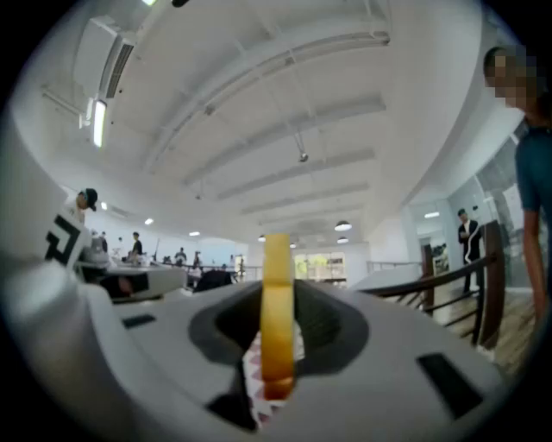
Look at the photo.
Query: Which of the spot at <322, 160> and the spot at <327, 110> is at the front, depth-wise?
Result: The spot at <327, 110>
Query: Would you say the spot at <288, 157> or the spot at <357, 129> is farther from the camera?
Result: The spot at <288, 157>
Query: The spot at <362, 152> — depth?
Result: About 2.21 m
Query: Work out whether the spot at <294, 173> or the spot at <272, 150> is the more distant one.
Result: The spot at <294, 173>
